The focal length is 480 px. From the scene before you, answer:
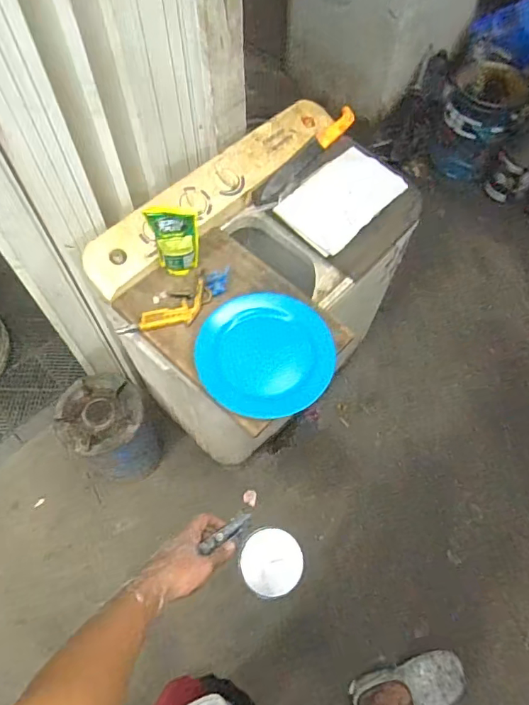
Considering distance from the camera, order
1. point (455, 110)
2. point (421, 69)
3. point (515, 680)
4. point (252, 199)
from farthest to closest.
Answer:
1. point (421, 69)
2. point (455, 110)
3. point (515, 680)
4. point (252, 199)

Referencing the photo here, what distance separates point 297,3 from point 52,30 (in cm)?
172.4

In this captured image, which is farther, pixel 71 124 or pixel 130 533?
pixel 130 533

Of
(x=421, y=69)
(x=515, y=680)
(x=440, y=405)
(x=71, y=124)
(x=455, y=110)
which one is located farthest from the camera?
(x=421, y=69)

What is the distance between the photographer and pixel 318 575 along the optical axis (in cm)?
150.4

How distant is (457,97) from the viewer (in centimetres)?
196.4

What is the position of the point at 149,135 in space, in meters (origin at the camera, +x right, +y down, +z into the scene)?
(-0.261, -0.490, 1.077)

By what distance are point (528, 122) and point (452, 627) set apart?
5.923ft

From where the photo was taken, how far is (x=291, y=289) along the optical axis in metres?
0.954

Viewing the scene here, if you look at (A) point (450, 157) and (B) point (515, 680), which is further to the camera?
(A) point (450, 157)

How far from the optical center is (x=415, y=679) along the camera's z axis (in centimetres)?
118.7

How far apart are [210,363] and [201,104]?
1.967 ft

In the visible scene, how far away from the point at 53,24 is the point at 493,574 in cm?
166.6

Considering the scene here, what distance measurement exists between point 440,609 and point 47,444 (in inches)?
51.78

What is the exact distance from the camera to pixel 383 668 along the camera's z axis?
4.032 feet

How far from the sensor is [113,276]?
3.053ft

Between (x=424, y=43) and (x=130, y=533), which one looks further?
(x=424, y=43)

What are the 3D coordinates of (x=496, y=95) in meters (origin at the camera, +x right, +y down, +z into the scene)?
(0.912, -1.013, 1.876)

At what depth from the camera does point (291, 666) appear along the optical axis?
4.363ft

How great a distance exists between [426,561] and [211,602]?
0.672 metres

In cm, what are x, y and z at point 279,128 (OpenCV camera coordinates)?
(3.5, -50.9, 108.3)

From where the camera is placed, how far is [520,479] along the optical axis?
5.084 feet

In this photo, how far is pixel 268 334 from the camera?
2.822 ft
